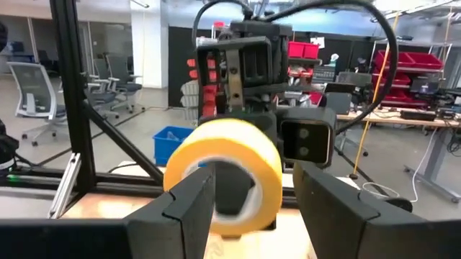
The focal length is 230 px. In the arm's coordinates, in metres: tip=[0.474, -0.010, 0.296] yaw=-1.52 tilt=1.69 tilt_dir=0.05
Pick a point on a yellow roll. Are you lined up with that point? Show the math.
Yellow roll: pixel (224, 179)
Where the gripper would land if lowered straight down: (253, 170)
Gap right in the picture ≈ -0.013 m
Gap up in the picture ≈ 0.017 m, ignoring height (the point only appears below the landing spot because of the viewpoint)
Picture right, in the arm's axes = (cos(yaw), sin(yaw)) = (cos(-1.52), sin(-1.52)) = (0.051, -0.999)
Picture up, in the arm's axes = (-sin(yaw), cos(yaw)) = (0.999, 0.051)
Move = gap right × picture right + gap up × picture up = -0.013 × (0.051, -0.999) + 0.017 × (0.999, 0.051) = (0.016, 0.014) m
Goal = tip + move = (0.474, -0.010) + (0.016, 0.014) = (0.490, 0.004) m
Distance to move = √(0.016² + 0.014²) = 0.021 m
Lined up (within 0.02 m)? 0.021 ≥ 0.02, so no
